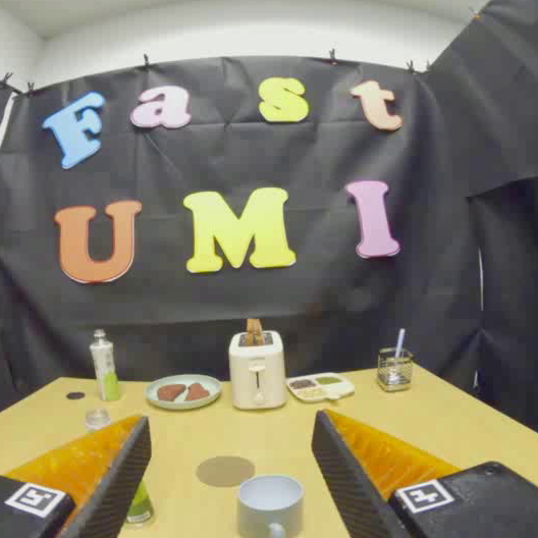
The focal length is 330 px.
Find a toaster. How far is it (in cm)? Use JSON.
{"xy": [258, 376], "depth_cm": 69.1}
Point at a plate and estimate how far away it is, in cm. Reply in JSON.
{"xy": [185, 381], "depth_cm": 87.8}
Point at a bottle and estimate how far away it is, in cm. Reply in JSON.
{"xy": [104, 351], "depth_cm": 79.3}
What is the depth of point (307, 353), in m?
1.01
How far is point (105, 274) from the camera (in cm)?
102.3
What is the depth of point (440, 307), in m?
0.98
